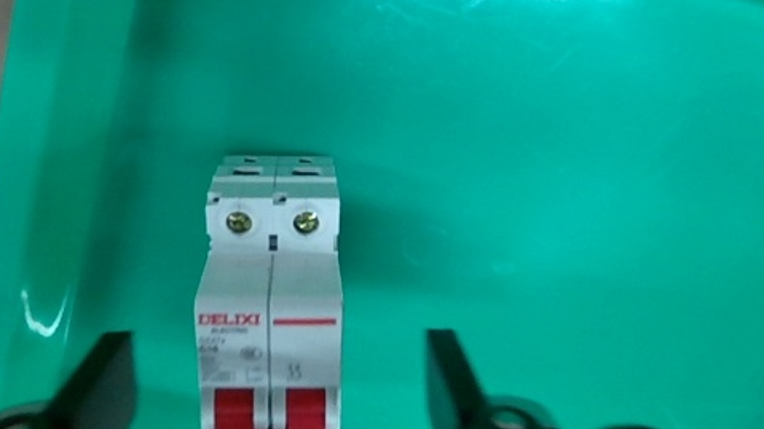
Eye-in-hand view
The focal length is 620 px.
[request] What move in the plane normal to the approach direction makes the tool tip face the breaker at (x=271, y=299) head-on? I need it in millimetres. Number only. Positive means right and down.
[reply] (-1, -20)
